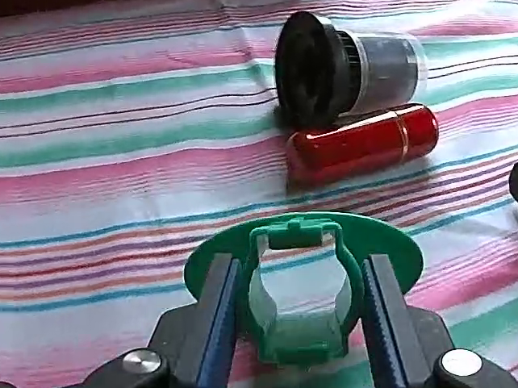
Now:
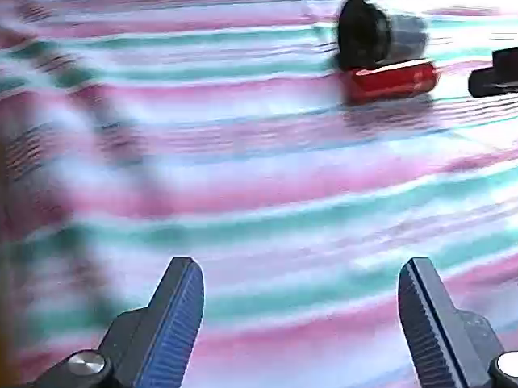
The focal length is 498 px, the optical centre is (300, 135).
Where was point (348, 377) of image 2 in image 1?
out of view
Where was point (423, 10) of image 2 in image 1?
[408, 29]
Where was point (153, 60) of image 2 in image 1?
[8, 133]
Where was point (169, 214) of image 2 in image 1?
out of view
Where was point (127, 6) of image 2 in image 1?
[1, 55]
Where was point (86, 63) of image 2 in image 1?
out of view
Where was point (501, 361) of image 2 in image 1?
on the gripper
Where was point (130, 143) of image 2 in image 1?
out of view
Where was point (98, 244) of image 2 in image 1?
out of view
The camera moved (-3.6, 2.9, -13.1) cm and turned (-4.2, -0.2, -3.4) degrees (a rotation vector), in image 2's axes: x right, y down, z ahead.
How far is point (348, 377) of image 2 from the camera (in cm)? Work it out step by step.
In image 1: out of view, so can't triangulate
Depth ≈ 19.8 cm
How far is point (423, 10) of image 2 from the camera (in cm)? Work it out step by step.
In image 1: (408, 29)
Lens distortion: too large to triangulate
Depth ≈ 45.9 cm
